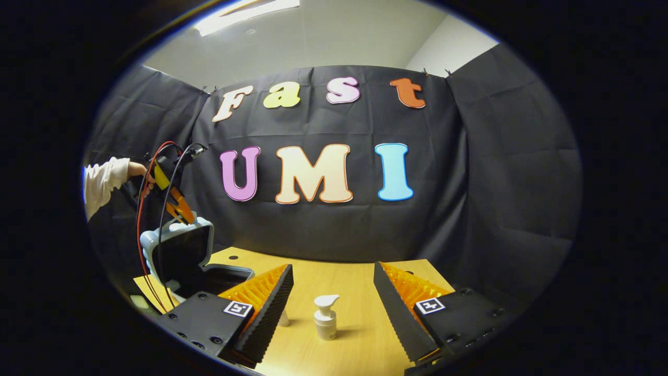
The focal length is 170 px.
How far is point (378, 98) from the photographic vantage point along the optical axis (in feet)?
2.773

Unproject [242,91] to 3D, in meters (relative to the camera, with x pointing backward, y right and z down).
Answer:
(-0.961, -0.740, -0.918)

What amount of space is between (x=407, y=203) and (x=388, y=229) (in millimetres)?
170

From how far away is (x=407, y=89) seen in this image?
82.6 centimetres

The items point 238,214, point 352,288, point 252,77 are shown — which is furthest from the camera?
point 252,77

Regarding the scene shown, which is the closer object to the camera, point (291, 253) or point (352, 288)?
point (352, 288)

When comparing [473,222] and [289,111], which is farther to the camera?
[289,111]

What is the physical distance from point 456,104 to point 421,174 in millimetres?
671

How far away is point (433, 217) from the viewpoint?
0.738 meters

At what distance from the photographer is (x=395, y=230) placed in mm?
754

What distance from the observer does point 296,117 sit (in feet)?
2.852

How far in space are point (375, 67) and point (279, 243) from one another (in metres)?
1.478

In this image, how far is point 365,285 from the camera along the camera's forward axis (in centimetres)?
58.0

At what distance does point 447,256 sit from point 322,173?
2.836 feet

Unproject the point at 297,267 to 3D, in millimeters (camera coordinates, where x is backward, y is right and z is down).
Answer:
(-747, -184, 418)

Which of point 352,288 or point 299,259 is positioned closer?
point 352,288

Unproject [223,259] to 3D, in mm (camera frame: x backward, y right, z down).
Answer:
(-718, -620, 423)

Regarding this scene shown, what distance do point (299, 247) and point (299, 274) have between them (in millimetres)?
183

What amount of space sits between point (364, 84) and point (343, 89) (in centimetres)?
15.1

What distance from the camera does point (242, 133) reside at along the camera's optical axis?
2.824 feet

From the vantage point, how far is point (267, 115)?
88.2 centimetres

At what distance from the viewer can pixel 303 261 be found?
31.95 inches

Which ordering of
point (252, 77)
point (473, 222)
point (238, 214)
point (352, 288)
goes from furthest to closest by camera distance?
point (252, 77) > point (238, 214) > point (473, 222) > point (352, 288)
